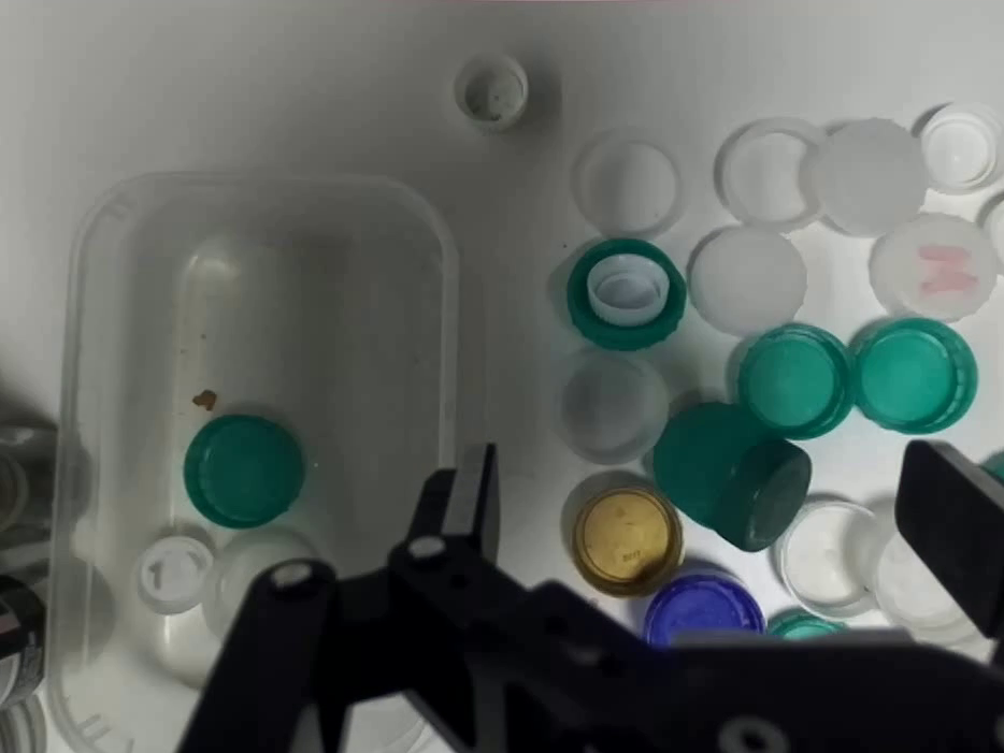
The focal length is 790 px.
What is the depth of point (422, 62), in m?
0.29
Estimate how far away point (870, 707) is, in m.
0.09
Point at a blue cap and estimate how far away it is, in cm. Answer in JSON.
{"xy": [703, 604], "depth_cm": 26.8}
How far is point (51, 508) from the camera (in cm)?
26.1
